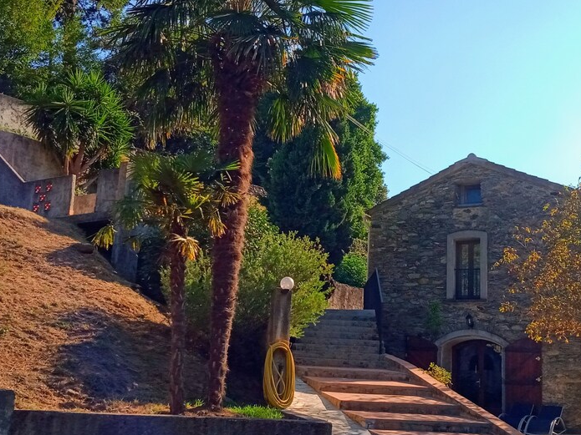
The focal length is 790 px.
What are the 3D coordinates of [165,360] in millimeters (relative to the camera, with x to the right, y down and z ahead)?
(-1768, 2031, 11118)

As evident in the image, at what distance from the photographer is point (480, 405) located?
19.0 meters

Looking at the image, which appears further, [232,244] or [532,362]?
[532,362]

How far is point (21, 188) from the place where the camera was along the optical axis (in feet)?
53.6

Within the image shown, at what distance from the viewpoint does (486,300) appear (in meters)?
18.9

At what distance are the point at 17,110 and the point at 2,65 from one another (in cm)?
385

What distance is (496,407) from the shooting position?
18.8 m

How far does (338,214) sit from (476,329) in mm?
7095

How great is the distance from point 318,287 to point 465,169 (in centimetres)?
787

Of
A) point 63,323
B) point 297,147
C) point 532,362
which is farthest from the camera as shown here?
point 297,147

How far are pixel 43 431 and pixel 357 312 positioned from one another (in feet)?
39.8

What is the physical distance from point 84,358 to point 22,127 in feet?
50.1

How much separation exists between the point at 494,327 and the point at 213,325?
11.3 meters

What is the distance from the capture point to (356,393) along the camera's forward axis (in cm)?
1285

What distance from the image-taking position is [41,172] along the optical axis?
1987 cm

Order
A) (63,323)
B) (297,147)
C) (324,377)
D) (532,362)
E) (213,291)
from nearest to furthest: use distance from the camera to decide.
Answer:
(213,291)
(63,323)
(324,377)
(532,362)
(297,147)

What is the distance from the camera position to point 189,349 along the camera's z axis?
12.1 metres

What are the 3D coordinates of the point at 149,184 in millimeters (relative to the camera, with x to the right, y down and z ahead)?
(-1499, -344, 8368)

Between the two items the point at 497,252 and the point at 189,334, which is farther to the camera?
the point at 497,252

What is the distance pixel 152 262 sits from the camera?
14.3m

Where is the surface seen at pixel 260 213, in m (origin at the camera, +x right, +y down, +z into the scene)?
(-0.56, -0.08, 14.78)

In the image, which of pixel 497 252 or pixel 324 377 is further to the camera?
pixel 497 252

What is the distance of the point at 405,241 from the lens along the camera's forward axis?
2061cm
